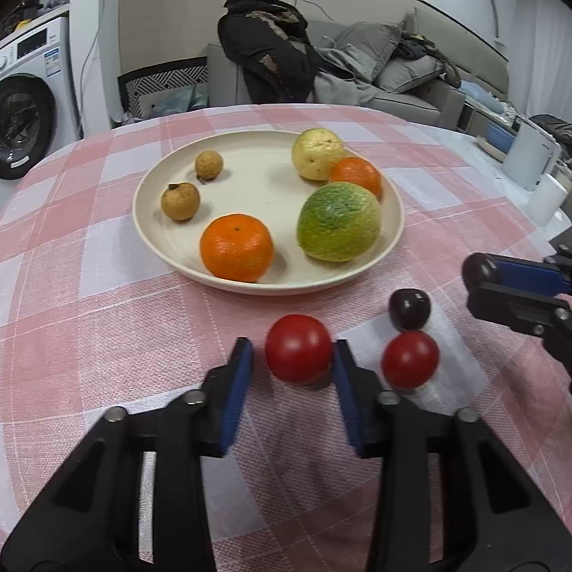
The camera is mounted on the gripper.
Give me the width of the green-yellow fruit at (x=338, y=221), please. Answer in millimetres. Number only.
47
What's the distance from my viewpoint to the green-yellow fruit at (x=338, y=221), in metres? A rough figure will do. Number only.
0.14
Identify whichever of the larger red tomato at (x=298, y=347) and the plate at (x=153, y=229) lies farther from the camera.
plate
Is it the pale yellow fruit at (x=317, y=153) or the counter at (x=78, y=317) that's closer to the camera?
counter
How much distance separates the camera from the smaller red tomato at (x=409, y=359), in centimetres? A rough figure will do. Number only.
11
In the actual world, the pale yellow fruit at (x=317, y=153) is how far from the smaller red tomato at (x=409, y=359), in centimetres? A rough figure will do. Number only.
16
